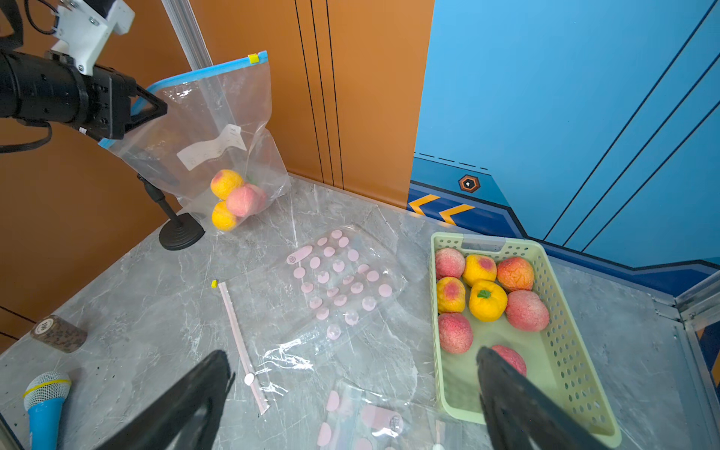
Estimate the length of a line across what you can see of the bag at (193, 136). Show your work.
Actual span ≈ 28.5 cm
Edges: (176, 76), (220, 231)
Span in the image = sqrt((220 - 176)^2 + (231 - 76)^2) = 161 px
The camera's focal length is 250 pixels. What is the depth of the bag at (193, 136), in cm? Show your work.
Distance from the camera = focal length * actual span / span in the image = 250 * 28.5 / 161 = 44.3 cm
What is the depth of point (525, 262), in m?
0.487
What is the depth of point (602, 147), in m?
0.423
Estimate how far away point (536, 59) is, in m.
0.392
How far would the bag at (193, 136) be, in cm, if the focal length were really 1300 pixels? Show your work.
Distance from the camera = focal length * actual span / span in the image = 1300 * 28.5 / 161 = 230.1 cm
